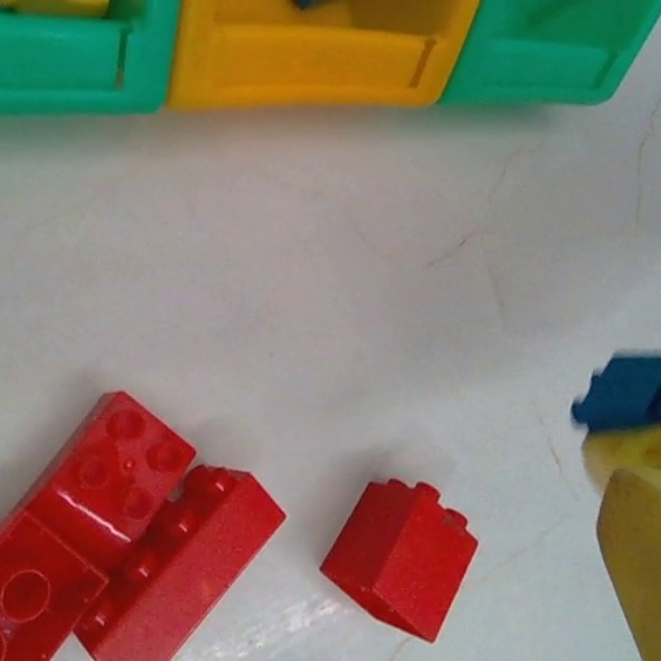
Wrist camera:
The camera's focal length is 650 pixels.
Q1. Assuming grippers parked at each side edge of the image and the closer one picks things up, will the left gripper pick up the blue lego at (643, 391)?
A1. no

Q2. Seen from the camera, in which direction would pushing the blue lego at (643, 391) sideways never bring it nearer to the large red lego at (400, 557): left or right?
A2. right

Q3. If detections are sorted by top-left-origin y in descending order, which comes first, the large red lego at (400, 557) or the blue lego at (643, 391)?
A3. the large red lego

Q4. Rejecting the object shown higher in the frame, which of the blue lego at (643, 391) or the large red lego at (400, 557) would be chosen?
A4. the large red lego

